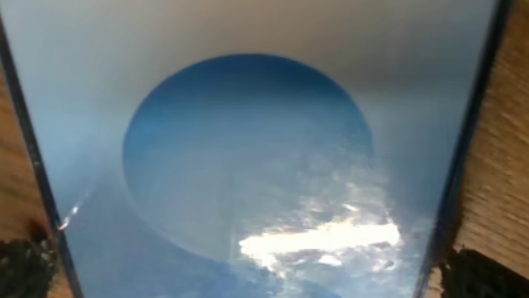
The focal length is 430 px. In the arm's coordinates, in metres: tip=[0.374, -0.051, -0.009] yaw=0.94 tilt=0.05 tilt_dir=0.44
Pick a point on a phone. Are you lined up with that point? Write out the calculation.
Phone: pixel (245, 23)
Going straight down, the gripper lands at: (252, 269)
Offset right in the image ~ -0.001 m
Offset up in the image ~ 0.055 m
Image right, in the arm's axes = (cos(yaw), sin(yaw)) = (cos(0.94), sin(0.94)) = (0.590, 0.808)
Image up, in the arm's axes = (-sin(yaw), cos(yaw)) = (-0.808, 0.590)
Move = offset right * image right + offset up * image up = -0.001 * (0.590, 0.808) + 0.055 * (-0.808, 0.590) = (-0.045, 0.032) m
Target = tip + move = (0.374, -0.051) + (-0.045, 0.032) = (0.329, -0.019) m
Length of the move = sqrt((-0.045)**2 + 0.032**2) = 0.055 m
Lined up (within 0.02 m)? 0.055 >= 0.02, so no
